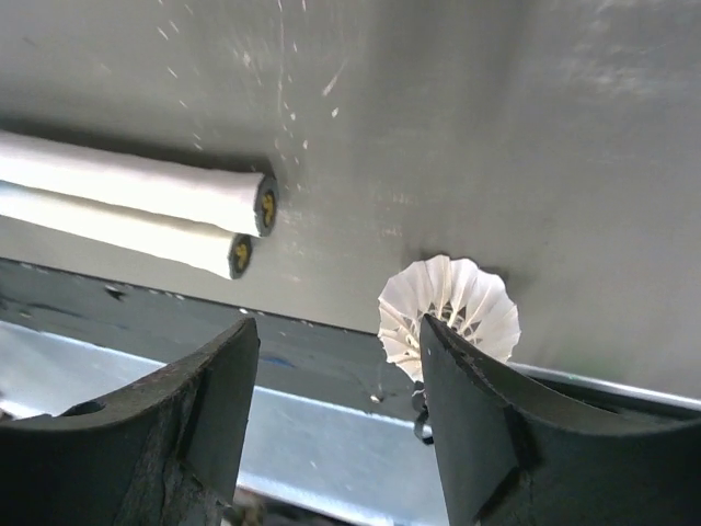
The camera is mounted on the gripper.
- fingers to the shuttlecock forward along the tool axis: 3.9cm
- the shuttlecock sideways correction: 5.9cm to the right
